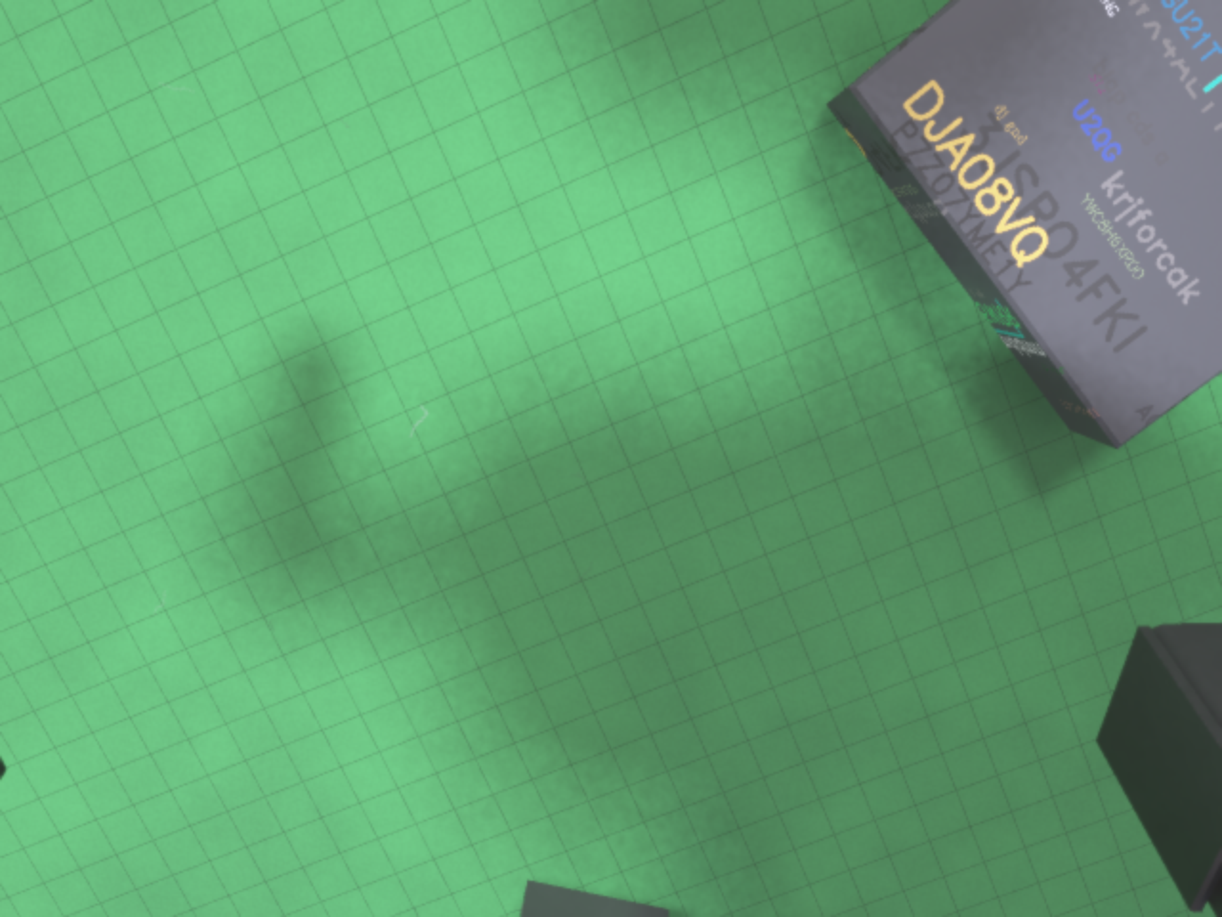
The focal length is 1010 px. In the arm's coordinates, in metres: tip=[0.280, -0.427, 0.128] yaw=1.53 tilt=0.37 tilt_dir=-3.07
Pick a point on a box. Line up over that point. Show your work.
Box: pixel (1068, 188)
Where the gripper would land: (595, 456)
Gap right in the picture ≈ 0.078 m
Gap up in the picture ≈ 0.048 m
Picture right, in the arm's axes = (cos(yaw), sin(yaw)) = (cos(1.53), sin(1.53)) = (0.041, 0.999)
Picture up, in the arm's axes = (-sin(yaw), cos(yaw)) = (-0.999, 0.041)
Move = gap right × picture right + gap up × picture up = 0.078 × (0.041, 0.999) + 0.048 × (-0.999, 0.041) = (-0.045, 0.080) m
Goal = tip + move = (0.280, -0.427) + (-0.045, 0.080) = (0.235, -0.347) m
Length of the move = √((-0.045)² + 0.080²) = 0.092 m
Lined up before moving (within 0.02 m)? 0.092 ≥ 0.02, so no
